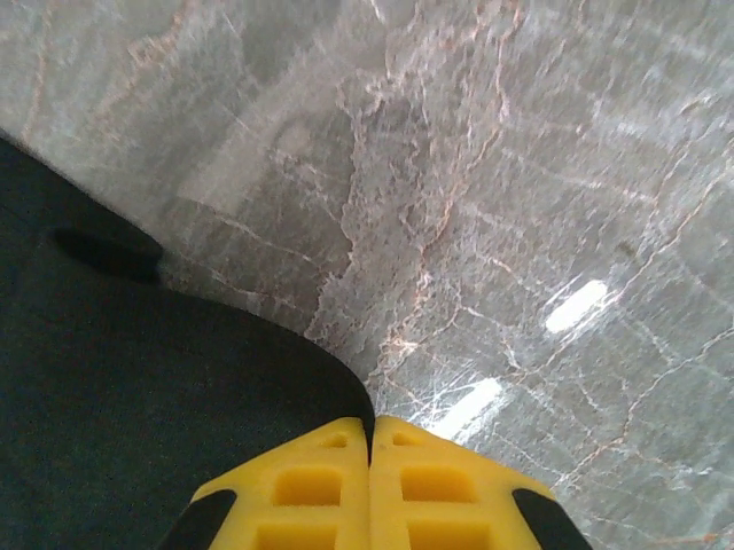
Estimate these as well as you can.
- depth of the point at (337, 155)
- around 0.111 metres
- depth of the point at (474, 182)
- around 0.113 metres
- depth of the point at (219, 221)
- around 0.115 metres
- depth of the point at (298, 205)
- around 0.114 metres
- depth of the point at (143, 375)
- around 0.120 metres
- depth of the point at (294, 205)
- around 0.114 metres
